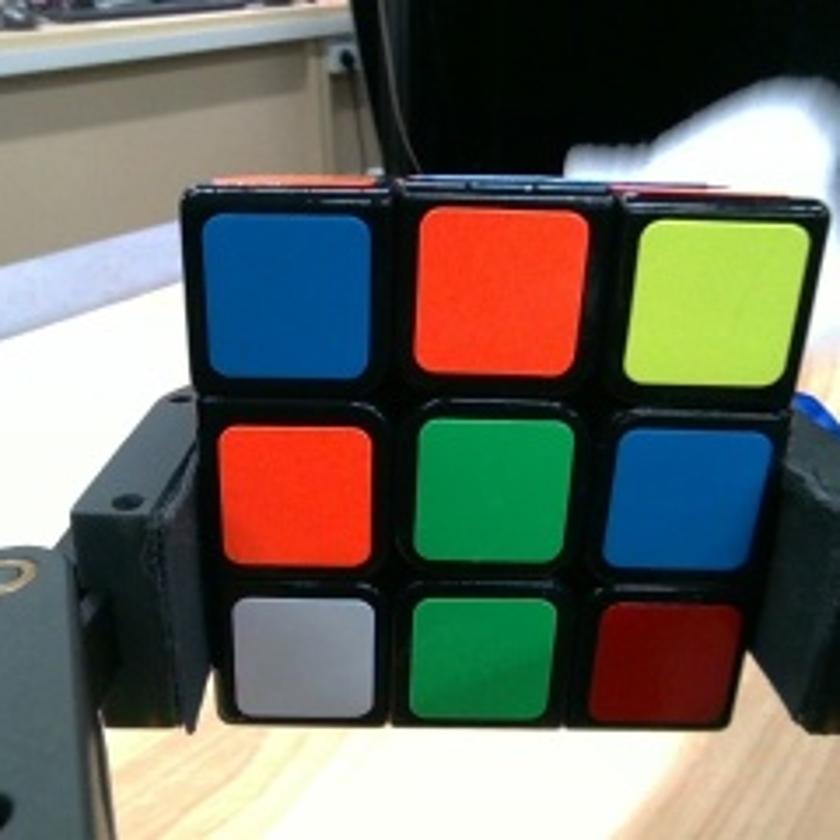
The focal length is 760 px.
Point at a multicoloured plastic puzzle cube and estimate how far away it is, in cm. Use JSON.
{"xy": [491, 453], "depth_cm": 8.1}
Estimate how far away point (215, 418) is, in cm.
8.2
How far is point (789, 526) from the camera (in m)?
0.080
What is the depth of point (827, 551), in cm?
7.4
